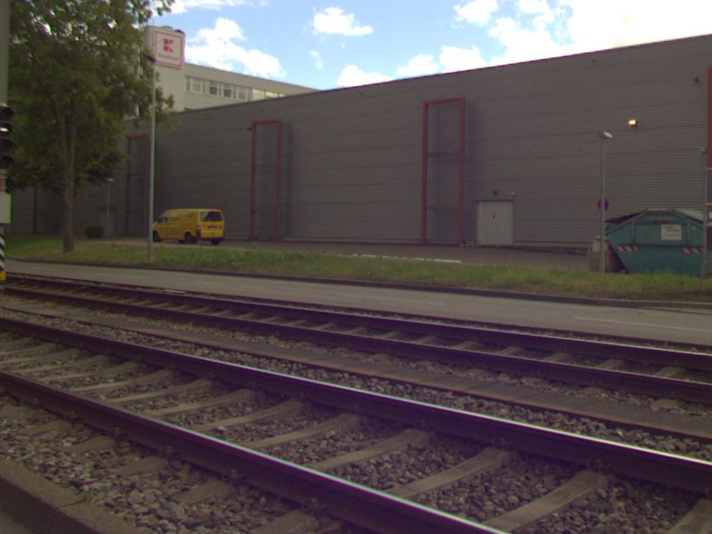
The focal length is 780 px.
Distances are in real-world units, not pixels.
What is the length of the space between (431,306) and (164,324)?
588 cm

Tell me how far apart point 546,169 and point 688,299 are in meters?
21.1

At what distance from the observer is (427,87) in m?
41.7

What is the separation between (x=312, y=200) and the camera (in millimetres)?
47881

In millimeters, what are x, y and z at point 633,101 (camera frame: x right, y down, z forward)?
(12470, -7205, 33434)

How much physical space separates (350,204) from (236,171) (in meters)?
11.0

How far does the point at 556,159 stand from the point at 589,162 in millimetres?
1782

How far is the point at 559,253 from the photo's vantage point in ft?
114

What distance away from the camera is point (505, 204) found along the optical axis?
126 feet

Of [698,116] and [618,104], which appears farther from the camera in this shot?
[618,104]

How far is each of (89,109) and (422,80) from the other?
55.6ft

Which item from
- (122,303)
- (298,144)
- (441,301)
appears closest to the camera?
(122,303)

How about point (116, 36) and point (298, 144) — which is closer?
point (116, 36)

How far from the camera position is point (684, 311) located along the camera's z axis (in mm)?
15540

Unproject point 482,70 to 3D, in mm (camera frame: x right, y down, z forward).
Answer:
(6516, -9854, 39012)

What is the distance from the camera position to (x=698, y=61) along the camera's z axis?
1231 inches

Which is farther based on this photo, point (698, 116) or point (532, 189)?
point (532, 189)

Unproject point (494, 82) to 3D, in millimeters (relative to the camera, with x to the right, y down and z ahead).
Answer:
(7066, -9140, 38420)

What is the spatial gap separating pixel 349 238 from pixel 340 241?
2.34 ft

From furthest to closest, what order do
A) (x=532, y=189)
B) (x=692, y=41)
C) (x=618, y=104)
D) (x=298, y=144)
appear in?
(x=298, y=144)
(x=532, y=189)
(x=618, y=104)
(x=692, y=41)

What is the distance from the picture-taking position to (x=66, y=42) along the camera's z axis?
3649 cm

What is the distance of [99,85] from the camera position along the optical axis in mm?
37532

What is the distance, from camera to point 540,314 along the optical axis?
1436cm
